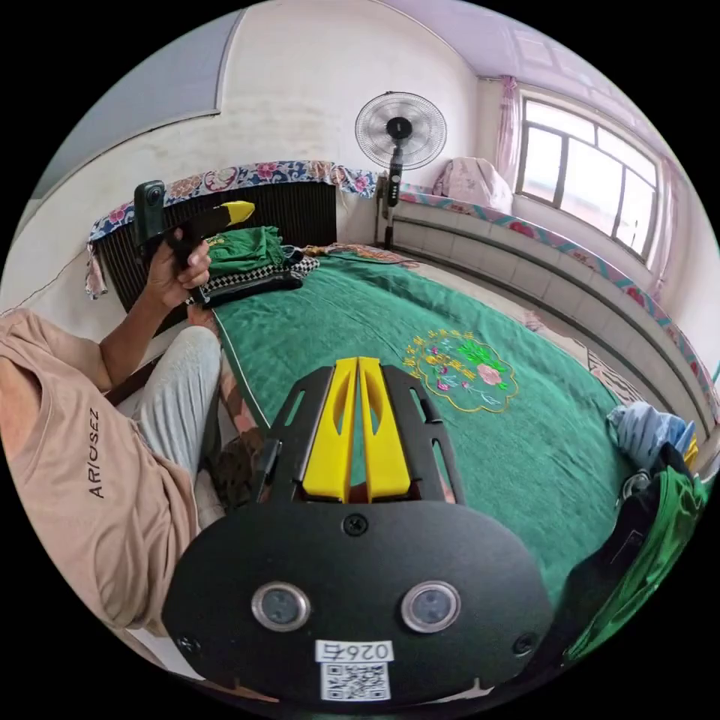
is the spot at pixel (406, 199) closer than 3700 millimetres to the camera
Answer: yep
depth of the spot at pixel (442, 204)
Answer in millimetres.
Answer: about 1312 millimetres
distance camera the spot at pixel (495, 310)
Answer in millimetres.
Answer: about 774 millimetres
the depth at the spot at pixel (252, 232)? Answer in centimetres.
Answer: about 83 centimetres
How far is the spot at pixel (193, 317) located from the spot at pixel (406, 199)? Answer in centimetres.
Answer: about 181 centimetres
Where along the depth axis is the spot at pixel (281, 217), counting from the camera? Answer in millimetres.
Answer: about 1125 millimetres
